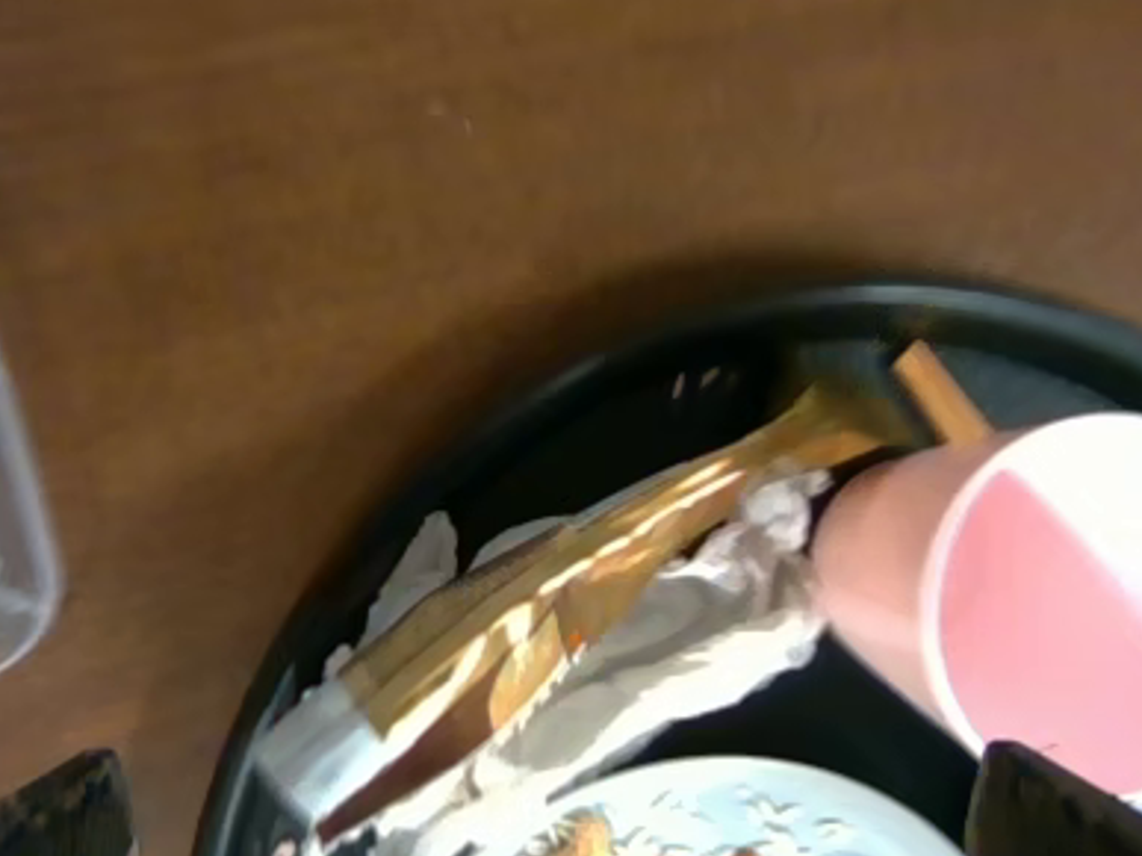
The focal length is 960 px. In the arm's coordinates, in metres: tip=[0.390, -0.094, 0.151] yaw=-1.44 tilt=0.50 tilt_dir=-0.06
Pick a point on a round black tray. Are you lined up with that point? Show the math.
Round black tray: at (665, 397)
Where the gripper would land: (504, 640)
Error right in the image ≈ 0.045 m
Error up in the image ≈ 0.056 m
Image right, in the arm's axes = (cos(yaw), sin(yaw)) = (cos(-1.44), sin(-1.44)) = (0.130, -0.991)
Image up, in the arm's axes = (-sin(yaw), cos(yaw)) = (0.991, 0.130)
Move = error right * image right + error up * image up = 0.045 * (0.130, -0.991) + 0.056 * (0.991, 0.130) = (0.061, -0.037) m
Goal = tip + move = (0.390, -0.094) + (0.061, -0.037) = (0.451, -0.131) m
Length of the move = sqrt(0.061^2 + (-0.037)^2) = 0.071 m
Lined up (within 0.02 m)? 0.071 >= 0.02, so no
